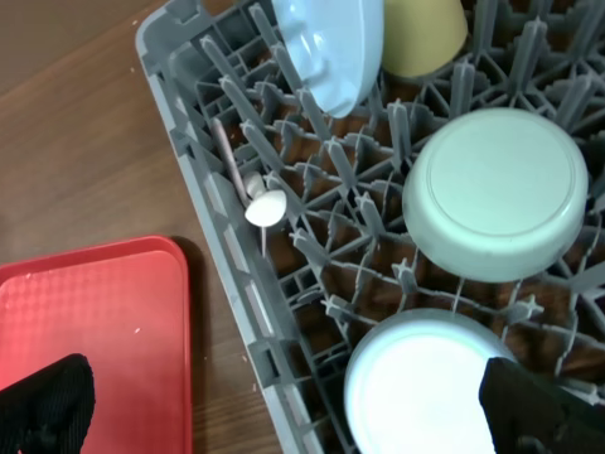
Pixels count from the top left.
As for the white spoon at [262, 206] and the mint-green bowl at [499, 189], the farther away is the white spoon.
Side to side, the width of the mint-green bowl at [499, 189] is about 105 millimeters.
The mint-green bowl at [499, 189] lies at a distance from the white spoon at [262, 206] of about 152 millimeters.
